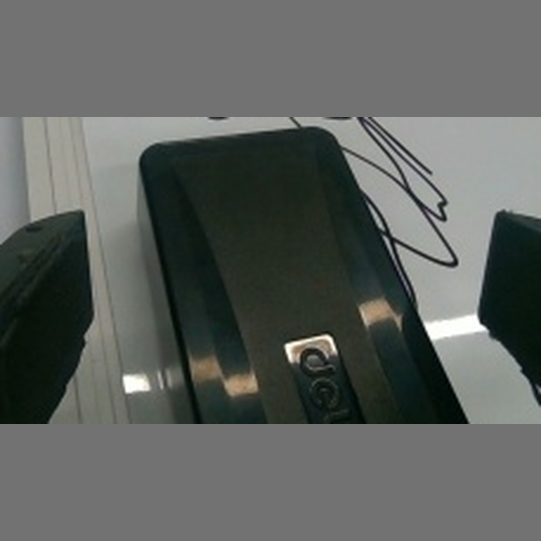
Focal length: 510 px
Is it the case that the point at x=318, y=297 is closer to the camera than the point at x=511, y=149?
Yes
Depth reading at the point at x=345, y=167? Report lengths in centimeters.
Around 12.2 cm.
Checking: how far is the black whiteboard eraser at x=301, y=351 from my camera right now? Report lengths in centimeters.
Estimated at 9.8 cm.
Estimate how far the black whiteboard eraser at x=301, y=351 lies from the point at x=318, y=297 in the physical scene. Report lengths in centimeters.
Just about 1.2 cm.
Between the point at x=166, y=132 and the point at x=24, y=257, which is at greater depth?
The point at x=166, y=132, I'd say.
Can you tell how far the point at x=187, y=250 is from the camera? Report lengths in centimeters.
Roughly 10.3 cm from the viewpoint.
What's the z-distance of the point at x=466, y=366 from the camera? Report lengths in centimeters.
Its depth is about 14.2 cm.
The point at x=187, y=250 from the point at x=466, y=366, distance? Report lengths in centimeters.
Looks like 8.4 cm.
